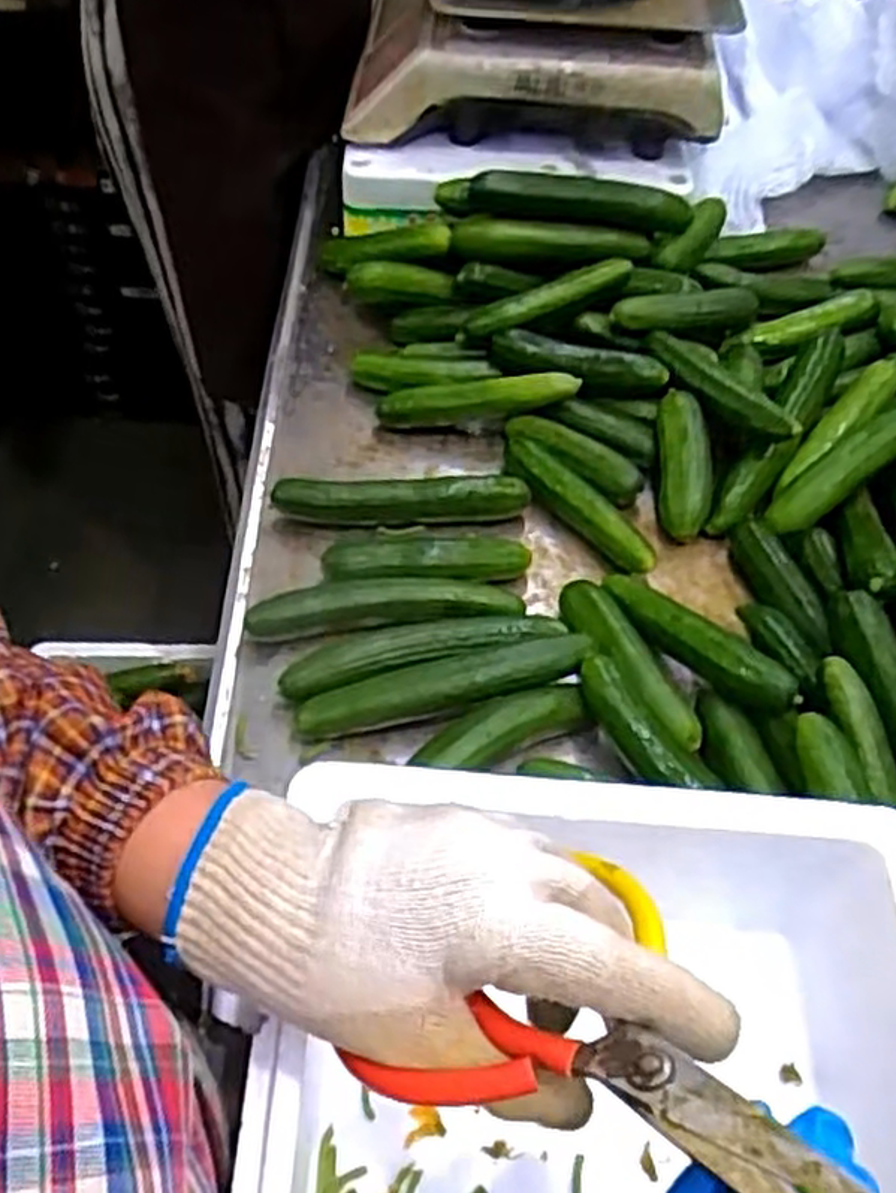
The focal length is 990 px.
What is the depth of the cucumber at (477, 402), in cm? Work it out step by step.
Endpoints: (375, 413), (578, 392)
Real size ≈ 14.6 cm
Apparent size = √((578 - 375)² + (413 - 392)²) = 204 px
Depth = focal length · real size / apparent size = 990 · 14.6 / 204 = 70.9 cm
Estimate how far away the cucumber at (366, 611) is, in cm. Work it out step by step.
Endpoints: (243, 625), (511, 592)
Real size ≈ 16.7 cm
Apparent size = √((511 - 243)² + (625 - 592)²) = 270 px
Depth = focal length · real size / apparent size = 990 · 16.7 / 270 = 61.2 cm
